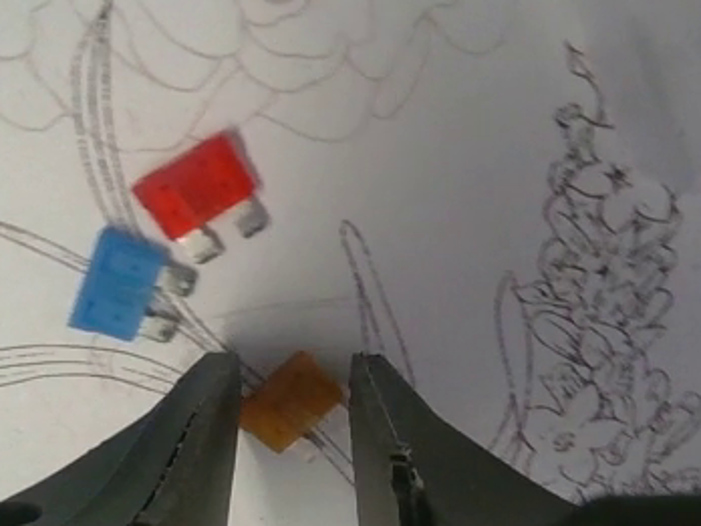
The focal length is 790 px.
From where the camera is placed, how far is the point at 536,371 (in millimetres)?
158

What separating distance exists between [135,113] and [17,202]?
0.03 metres

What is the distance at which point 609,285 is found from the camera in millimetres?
154

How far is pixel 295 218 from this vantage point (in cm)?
14.5

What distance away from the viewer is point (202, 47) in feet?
0.44

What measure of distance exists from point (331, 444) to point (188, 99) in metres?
0.07

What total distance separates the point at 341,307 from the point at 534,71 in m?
0.06

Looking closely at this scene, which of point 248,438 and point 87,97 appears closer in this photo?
point 87,97

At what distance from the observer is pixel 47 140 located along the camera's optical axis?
13.6cm

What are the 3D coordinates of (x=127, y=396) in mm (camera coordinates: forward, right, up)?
(151, -43, -26)

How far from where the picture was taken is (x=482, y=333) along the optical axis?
0.507 feet

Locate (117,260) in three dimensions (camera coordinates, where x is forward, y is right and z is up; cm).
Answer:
(14.1, -4.2, 0.0)

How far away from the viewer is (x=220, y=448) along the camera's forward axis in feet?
0.36

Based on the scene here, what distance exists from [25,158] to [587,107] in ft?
0.33

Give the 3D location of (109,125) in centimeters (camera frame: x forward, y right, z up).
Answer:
(13.7, -4.2, 2.4)

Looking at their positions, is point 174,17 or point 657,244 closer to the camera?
point 174,17

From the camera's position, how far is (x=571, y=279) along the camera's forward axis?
0.15 metres

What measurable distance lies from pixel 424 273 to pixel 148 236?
5.1 cm

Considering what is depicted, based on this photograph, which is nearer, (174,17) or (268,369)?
(174,17)

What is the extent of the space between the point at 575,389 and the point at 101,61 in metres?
0.11

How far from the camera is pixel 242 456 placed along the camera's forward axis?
15.8 cm
